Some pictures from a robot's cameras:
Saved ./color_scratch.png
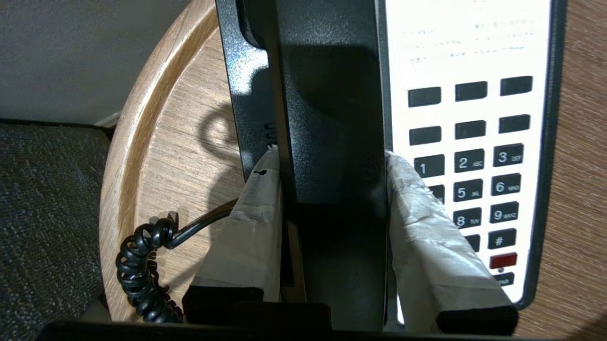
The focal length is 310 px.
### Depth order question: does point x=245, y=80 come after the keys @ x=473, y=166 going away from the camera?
No.

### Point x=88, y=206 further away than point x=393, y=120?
Yes.

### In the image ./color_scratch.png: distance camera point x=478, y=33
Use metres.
Estimated at 0.141 meters.

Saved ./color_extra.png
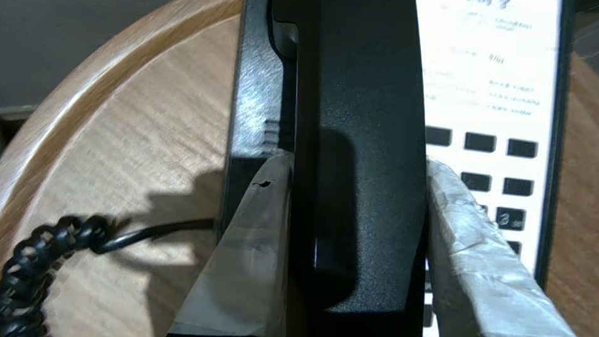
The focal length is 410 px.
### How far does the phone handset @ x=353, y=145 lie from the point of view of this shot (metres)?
Somewhere near 0.100 meters.

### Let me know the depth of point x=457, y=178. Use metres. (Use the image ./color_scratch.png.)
Close to 0.154 meters.

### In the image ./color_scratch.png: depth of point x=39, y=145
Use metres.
It's roughly 0.431 meters from the lens.

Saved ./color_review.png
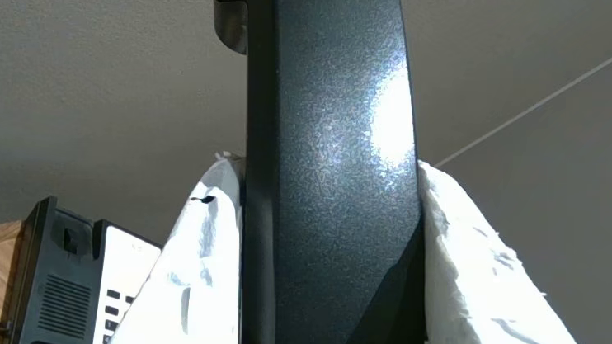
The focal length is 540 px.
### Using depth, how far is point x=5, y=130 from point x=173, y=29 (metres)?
That's roughly 0.200 meters.

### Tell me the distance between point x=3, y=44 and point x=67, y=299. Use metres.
Somewhere around 0.236 meters.

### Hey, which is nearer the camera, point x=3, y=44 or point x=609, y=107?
Point x=3, y=44 is closest.

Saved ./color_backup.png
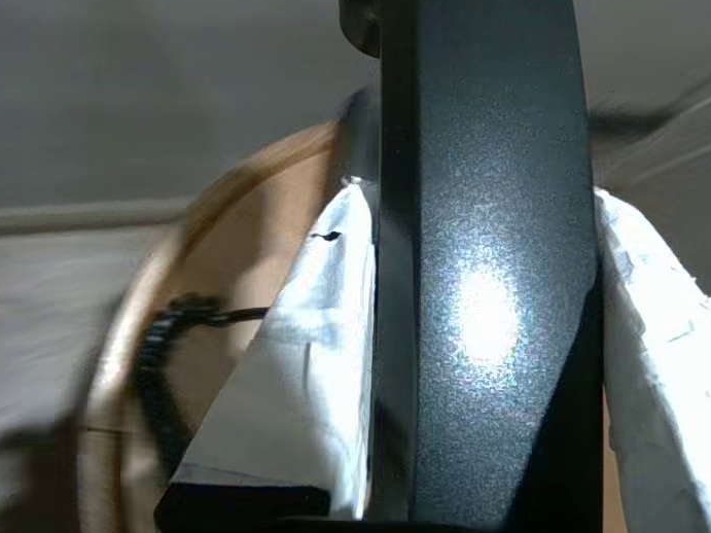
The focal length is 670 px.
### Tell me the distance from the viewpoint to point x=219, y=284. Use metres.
0.389 meters or so.

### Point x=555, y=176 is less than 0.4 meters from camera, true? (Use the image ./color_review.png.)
No.

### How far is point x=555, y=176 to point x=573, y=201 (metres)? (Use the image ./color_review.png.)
That's roughly 0.056 meters.

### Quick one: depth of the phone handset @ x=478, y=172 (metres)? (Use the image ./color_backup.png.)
Depth: 0.099 meters.

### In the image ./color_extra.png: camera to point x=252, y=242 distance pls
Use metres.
It's 0.080 meters away.

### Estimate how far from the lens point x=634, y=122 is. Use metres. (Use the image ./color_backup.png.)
Close to 0.854 meters.

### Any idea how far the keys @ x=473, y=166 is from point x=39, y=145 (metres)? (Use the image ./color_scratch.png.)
Looks like 0.541 meters.

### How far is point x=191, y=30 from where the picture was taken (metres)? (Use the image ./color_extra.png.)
Its depth is about 0.212 meters.

